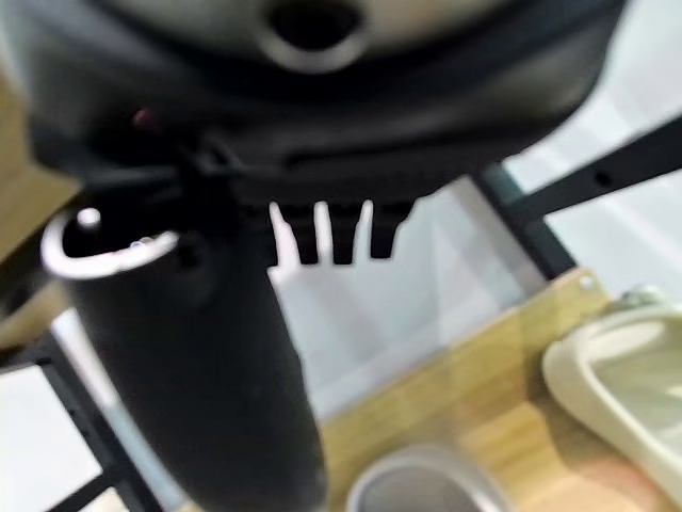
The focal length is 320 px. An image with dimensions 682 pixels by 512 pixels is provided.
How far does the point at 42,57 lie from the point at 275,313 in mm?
51

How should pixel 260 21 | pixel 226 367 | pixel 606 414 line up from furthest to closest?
pixel 606 414
pixel 226 367
pixel 260 21

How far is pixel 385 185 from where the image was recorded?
0.06 m

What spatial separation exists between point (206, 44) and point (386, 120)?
2.5 cm

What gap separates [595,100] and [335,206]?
12.54 inches

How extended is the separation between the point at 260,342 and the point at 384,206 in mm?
74

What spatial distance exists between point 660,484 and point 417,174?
23.5cm

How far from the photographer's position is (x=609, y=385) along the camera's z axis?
20.6 cm

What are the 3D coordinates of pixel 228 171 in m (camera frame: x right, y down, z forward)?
(-0.020, -0.017, 0.058)

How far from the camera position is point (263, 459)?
0.242ft

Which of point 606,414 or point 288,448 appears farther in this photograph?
point 606,414

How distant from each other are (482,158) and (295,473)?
8.4cm

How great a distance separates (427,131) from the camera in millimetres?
50

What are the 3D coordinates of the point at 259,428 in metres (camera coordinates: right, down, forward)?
(-0.017, 0.035, 0.069)

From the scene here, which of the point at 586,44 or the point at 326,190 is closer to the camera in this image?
the point at 586,44

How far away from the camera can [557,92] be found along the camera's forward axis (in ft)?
0.15

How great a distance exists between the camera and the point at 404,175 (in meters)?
0.06

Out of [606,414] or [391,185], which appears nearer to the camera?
[391,185]

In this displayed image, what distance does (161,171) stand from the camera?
53mm

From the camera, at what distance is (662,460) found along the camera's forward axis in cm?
16.1

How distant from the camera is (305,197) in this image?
68 millimetres

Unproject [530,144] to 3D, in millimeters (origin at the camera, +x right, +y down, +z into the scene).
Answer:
(32, -21, 55)

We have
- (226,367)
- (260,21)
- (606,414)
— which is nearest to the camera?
(260,21)
